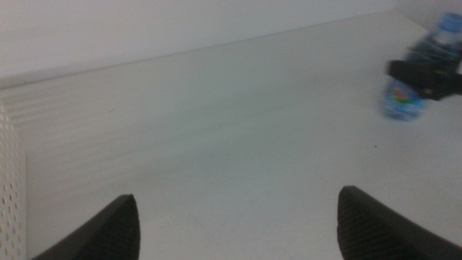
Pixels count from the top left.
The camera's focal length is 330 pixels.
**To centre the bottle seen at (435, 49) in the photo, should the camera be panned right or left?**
right

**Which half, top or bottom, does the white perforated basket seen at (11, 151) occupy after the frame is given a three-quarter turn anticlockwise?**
top

